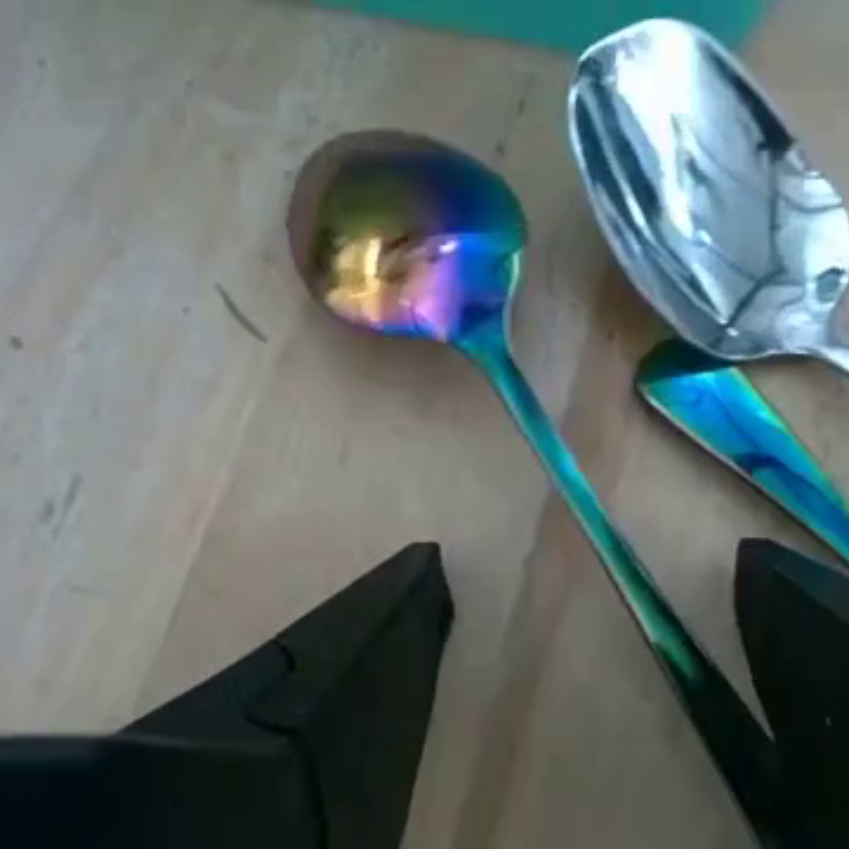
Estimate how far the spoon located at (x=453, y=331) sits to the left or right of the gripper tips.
left 1.7 cm
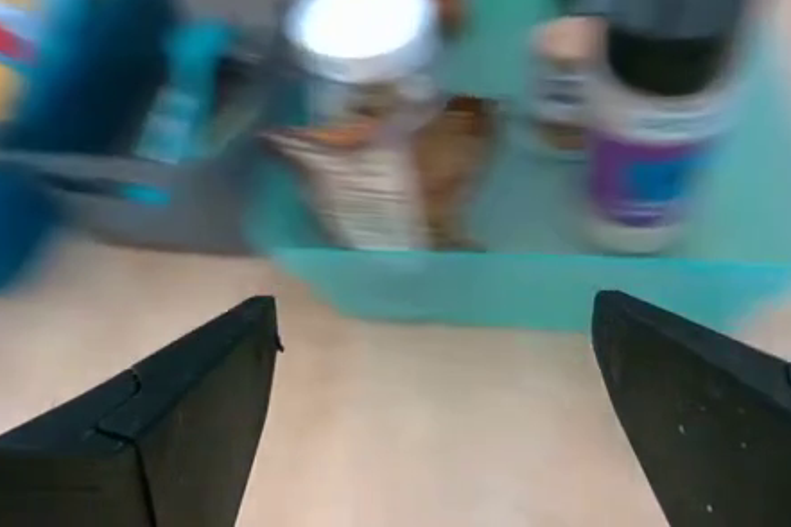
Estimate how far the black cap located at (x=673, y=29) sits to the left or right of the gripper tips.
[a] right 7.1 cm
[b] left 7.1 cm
a
